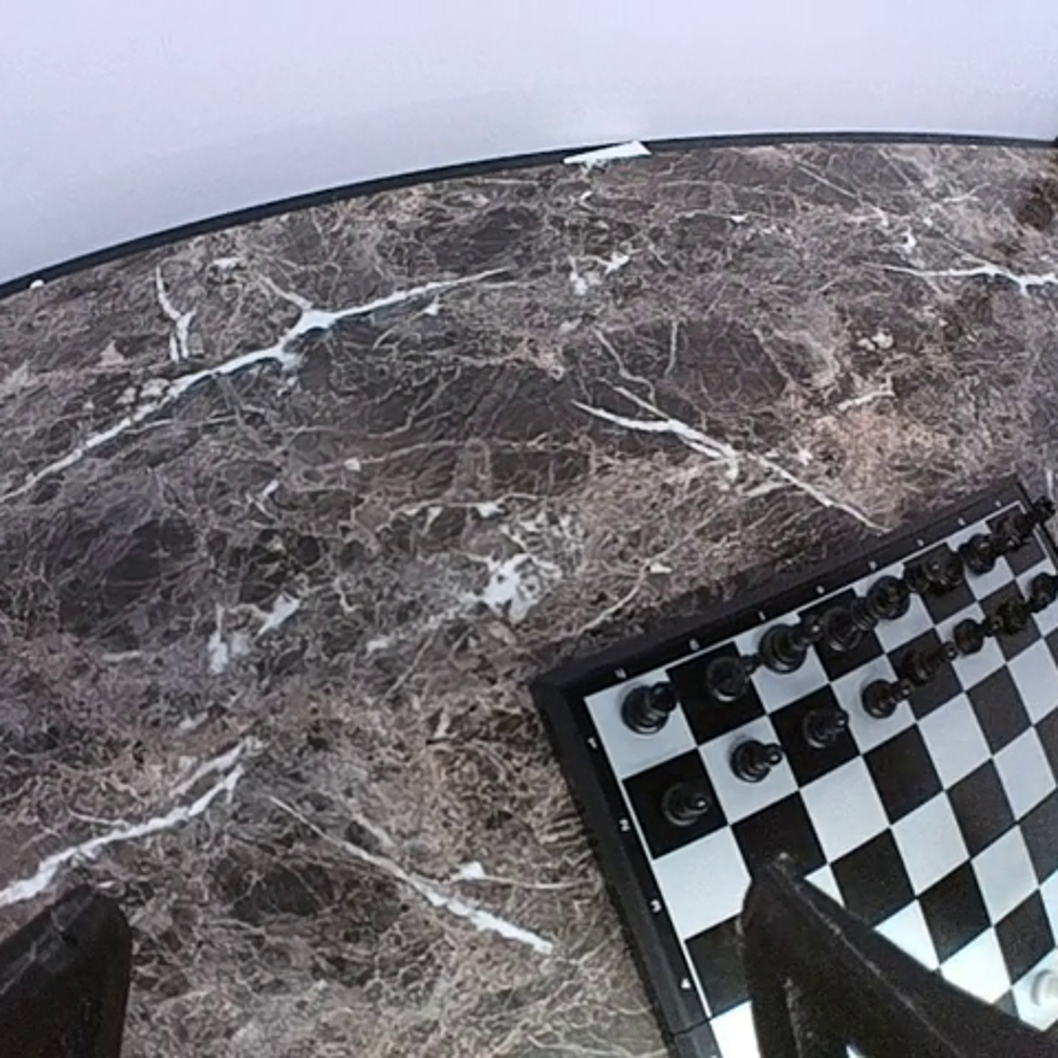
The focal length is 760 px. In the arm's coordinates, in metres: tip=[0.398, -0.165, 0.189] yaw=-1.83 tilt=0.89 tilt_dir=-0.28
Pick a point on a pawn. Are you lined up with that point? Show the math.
Pawn: pixel (754, 759)
Spot straight below the gripper: (422, 904)
Error right in the image ≈ 0.117 m
Error up in the image ≈ 0.043 m
Image right, in the arm's axes = (cos(yaw), sin(yaw)) = (cos(-1.83), sin(-1.83)) = (-0.256, -0.967)
Image up, in the arm's axes = (-sin(yaw), cos(yaw)) = (0.967, -0.256)
Move = error right * image right + error up * image up = 0.117 * (-0.256, -0.967) + 0.043 * (0.967, -0.256) = (0.012, -0.124) m
Target = tip + move = (0.398, -0.165) + (0.012, -0.124) = (0.410, -0.289) m
Distance to move = sqrt(0.012^2 + (-0.124)^2) = 0.125 m
Lined up (within 0.02 m)? 0.125 >= 0.02, so no
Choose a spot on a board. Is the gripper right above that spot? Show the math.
Board: pixel (970, 821)
Spot straight below the gripper: (422, 904)
Error right in the image ≈ 0.223 m
Error up in the image ≈ 0.006 m
Image right, in the arm's axes = (cos(yaw), sin(yaw)) = (cos(-1.83), sin(-1.83)) = (-0.256, -0.967)
Image up, in the arm's axes = (-sin(yaw), cos(yaw)) = (0.967, -0.256)
Move = error right * image right + error up * image up = 0.223 * (-0.256, -0.967) + 0.006 * (0.967, -0.256) = (-0.051, -0.217) m
Target = tip + move = (0.398, -0.165) + (-0.051, -0.217) = (0.347, -0.382) m
Distance to move = sqrt((-0.051)^2 + (-0.217)^2) = 0.223 m
Lined up (within 0.02 m)? 0.223 >= 0.02, so no
